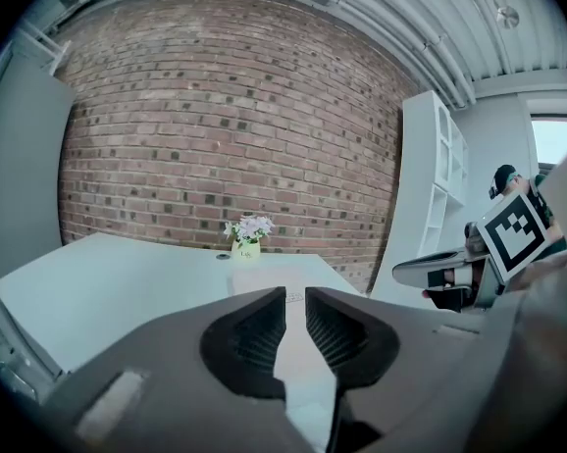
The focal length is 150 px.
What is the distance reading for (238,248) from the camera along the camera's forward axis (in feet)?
1.89

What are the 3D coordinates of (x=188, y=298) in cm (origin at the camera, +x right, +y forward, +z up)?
(-25.0, 33.9, -19.3)

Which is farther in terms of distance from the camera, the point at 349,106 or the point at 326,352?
the point at 349,106

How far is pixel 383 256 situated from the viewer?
102.0cm

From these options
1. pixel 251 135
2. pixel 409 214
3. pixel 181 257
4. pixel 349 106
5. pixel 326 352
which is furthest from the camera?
pixel 409 214

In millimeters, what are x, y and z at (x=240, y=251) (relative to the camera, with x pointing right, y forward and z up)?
(-171, 581, -101)

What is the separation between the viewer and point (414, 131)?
66.0 centimetres

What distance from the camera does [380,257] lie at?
1011mm

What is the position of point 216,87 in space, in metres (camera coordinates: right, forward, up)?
(-0.320, 0.485, 0.629)

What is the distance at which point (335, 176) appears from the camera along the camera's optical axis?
2.449 feet

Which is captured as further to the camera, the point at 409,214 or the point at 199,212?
the point at 409,214

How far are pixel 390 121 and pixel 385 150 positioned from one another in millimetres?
260

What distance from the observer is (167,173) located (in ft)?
1.76

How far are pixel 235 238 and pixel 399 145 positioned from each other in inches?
50.08

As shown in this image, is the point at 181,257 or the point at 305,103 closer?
the point at 181,257

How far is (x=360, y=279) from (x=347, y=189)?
688mm

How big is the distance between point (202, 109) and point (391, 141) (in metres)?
1.18

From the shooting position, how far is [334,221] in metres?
0.81

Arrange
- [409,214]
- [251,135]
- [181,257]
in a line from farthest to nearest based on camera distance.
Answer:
[409,214] > [251,135] > [181,257]

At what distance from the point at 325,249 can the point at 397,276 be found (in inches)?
26.63

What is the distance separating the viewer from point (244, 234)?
1.785 ft

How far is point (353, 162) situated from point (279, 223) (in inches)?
21.91

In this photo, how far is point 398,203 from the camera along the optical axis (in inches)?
32.82
